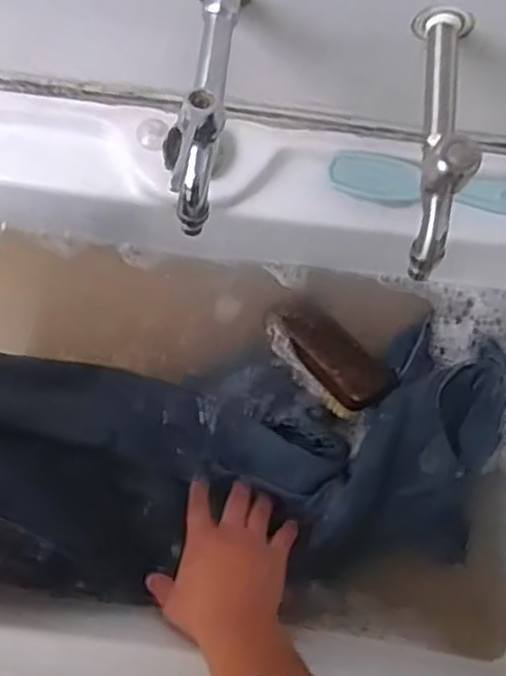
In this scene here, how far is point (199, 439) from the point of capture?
0.728 m

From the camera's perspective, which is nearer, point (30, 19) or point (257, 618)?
point (257, 618)

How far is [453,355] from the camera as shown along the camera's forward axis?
0.773 metres

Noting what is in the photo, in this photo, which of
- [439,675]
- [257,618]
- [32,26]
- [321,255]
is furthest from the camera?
[32,26]

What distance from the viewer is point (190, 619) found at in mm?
576

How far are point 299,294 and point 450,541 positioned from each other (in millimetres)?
280

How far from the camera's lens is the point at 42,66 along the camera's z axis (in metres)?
1.400

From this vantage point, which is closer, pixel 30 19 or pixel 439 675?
pixel 439 675

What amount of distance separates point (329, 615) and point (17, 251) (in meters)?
0.489

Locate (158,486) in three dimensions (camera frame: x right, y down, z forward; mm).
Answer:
(-91, 143, 708)

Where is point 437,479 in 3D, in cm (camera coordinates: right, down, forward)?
(17.7, 13.7, 72.2)

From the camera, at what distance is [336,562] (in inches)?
28.17

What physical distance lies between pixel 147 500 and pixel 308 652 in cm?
20.6

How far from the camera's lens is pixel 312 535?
27.82 inches

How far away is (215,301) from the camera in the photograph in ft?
2.415

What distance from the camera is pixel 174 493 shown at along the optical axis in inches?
28.02

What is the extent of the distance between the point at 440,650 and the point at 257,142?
19.19 inches

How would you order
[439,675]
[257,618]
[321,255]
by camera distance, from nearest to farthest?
1. [257,618]
2. [439,675]
3. [321,255]

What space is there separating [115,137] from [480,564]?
0.515m

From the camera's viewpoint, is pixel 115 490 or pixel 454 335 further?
pixel 454 335

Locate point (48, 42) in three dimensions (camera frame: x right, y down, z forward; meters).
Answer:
(-0.377, -0.543, 1.374)

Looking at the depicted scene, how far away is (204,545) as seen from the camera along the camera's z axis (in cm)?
63.2

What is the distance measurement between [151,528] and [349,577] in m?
0.195
